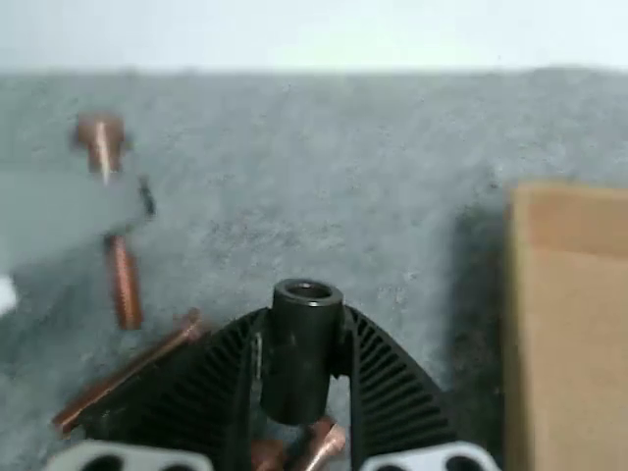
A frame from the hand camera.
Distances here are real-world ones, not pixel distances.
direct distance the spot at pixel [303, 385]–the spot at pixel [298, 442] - 7 cm
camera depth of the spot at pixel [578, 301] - 21 cm
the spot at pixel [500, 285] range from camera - 22 cm
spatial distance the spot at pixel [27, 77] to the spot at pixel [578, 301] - 49 cm
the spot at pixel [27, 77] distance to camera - 42 cm
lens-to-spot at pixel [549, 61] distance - 37 cm
